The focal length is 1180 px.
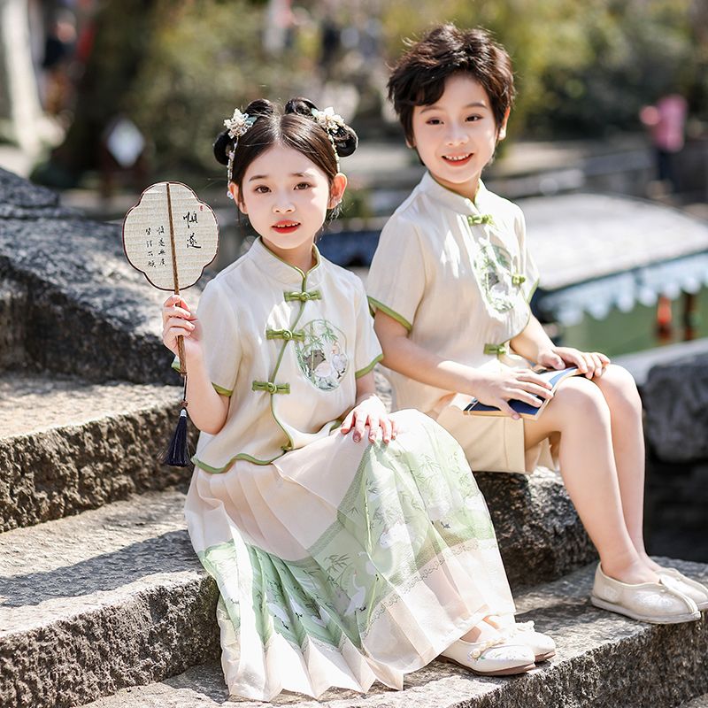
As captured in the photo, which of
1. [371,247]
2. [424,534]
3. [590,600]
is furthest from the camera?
[371,247]

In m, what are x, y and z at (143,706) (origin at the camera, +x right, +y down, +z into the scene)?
(-0.40, 0.67, 2.24)

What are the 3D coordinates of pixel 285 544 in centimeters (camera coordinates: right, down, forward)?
(-15, 41, 255)

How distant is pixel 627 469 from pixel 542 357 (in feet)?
1.16

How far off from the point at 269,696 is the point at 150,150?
11.1 metres

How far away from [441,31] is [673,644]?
1585 millimetres

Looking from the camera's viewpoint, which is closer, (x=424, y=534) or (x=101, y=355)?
(x=424, y=534)

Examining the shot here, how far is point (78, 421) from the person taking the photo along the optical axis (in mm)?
2877

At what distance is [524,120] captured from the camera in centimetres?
1628

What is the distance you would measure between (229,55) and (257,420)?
38.6 feet

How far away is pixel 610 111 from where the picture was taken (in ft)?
56.9

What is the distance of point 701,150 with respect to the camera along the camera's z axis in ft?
48.9

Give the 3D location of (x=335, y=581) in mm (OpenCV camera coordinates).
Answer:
(-38, 477, 2473)

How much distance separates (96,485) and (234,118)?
3.17 feet

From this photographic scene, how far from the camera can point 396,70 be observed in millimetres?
2936

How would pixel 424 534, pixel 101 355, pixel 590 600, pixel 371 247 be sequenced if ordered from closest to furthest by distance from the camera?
pixel 424 534 < pixel 590 600 < pixel 101 355 < pixel 371 247

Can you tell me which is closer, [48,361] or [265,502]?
[265,502]

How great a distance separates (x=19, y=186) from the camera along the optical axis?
4.01 metres

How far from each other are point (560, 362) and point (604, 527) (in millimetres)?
419

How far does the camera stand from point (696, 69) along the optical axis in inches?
706

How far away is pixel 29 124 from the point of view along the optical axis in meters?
17.6

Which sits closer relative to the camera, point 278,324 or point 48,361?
point 278,324

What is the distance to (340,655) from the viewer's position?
7.75 feet
